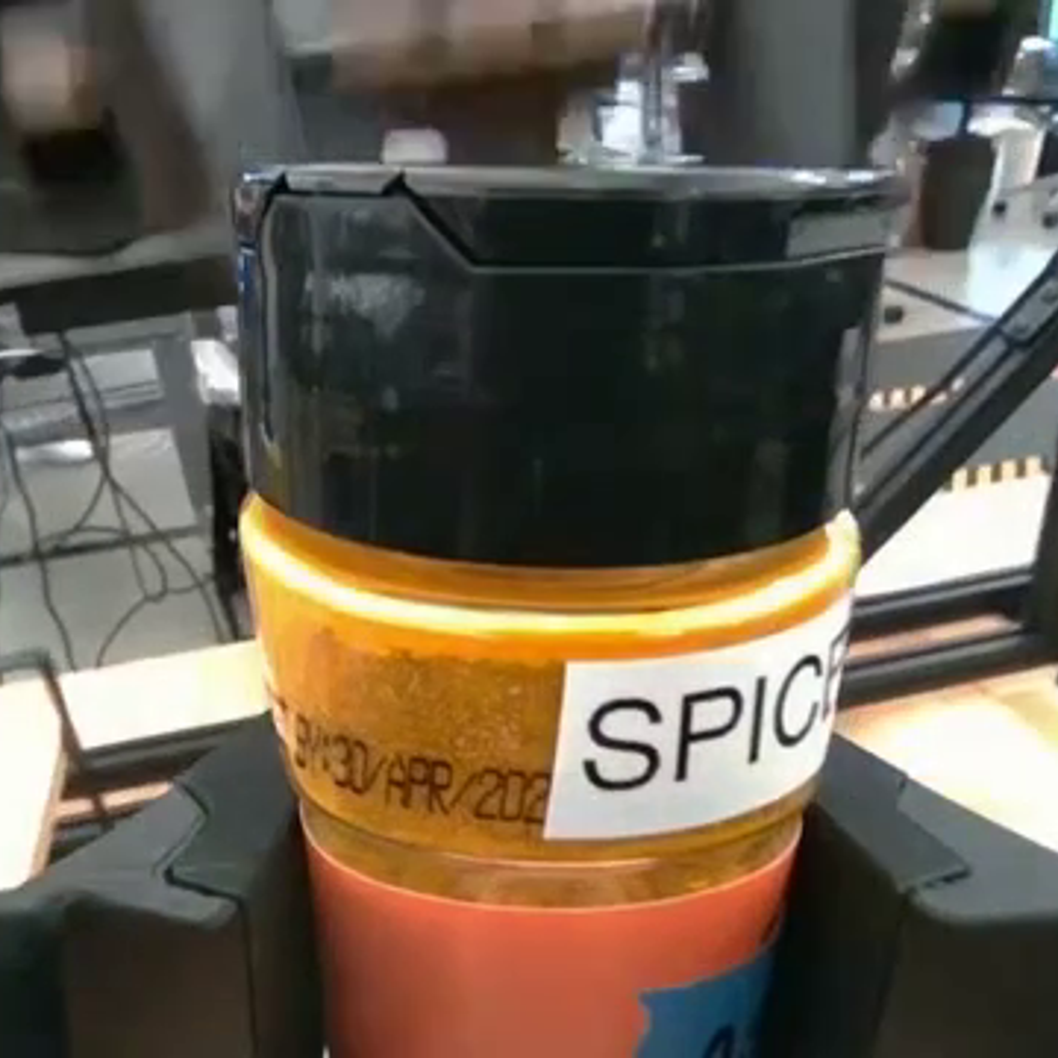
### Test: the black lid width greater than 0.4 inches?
yes

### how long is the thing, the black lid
The actual length of the black lid is close to 1.5 inches.

